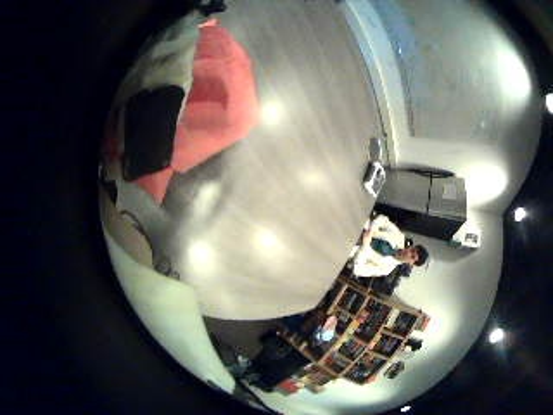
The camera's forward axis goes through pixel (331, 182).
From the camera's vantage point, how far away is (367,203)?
0.741 metres

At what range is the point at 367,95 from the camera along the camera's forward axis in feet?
1.993

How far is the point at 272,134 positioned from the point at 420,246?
4.416 feet

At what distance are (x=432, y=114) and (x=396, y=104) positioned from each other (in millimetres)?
493

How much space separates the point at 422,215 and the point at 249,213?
6.336 feet

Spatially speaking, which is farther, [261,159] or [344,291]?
[344,291]

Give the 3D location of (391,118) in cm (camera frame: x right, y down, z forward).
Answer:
(84.2, -91.0, 161.9)

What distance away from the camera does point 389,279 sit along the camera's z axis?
4.926 feet

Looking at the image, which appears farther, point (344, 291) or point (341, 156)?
point (344, 291)

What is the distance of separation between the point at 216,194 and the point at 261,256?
190mm

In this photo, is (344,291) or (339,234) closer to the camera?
(339,234)

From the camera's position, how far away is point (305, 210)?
0.377m

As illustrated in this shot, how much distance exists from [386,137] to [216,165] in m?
2.078

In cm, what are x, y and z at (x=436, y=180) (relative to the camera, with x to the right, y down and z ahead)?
(167.6, -3.4, 172.8)

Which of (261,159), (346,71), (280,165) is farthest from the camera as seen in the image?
(346,71)

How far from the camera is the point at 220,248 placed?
198mm

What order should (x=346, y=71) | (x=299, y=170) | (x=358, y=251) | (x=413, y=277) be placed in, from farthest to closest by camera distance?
(x=413, y=277), (x=358, y=251), (x=346, y=71), (x=299, y=170)

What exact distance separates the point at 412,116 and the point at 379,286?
2413 mm

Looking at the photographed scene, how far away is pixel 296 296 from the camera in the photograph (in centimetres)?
38.0

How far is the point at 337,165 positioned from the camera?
47.3 centimetres

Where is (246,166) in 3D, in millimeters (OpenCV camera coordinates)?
(-175, -33, 235)

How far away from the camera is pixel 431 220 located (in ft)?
4.833

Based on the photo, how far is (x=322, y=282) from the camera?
1.638 feet
